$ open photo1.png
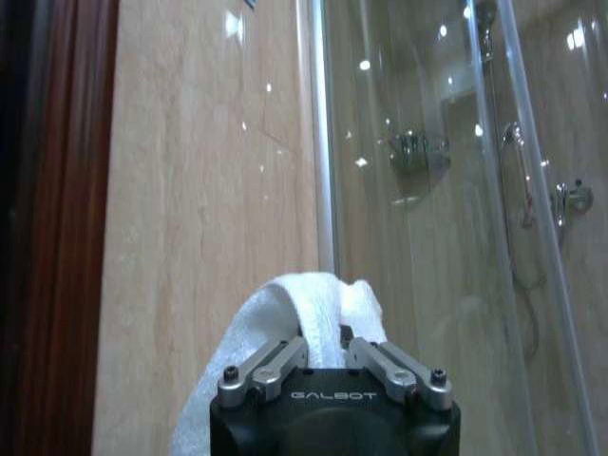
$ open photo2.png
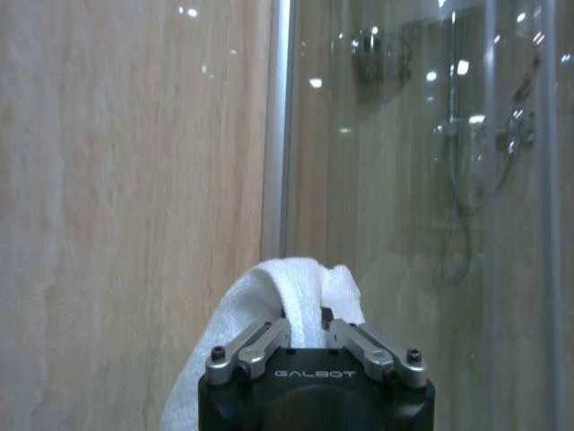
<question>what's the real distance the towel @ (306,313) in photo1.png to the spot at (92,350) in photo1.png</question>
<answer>roughly 26.3 centimetres</answer>
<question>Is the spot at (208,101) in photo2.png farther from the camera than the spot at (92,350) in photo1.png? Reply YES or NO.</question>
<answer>YES</answer>
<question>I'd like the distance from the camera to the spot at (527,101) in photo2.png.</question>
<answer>roughly 39.7 centimetres</answer>
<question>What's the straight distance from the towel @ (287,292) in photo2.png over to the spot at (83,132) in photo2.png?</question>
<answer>roughly 20.9 centimetres</answer>
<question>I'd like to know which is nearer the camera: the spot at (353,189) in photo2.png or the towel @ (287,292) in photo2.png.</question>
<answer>the towel @ (287,292) in photo2.png</answer>
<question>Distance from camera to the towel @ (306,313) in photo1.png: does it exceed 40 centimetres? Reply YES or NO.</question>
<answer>NO</answer>
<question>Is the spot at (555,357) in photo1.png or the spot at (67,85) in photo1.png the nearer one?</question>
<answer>the spot at (67,85) in photo1.png</answer>
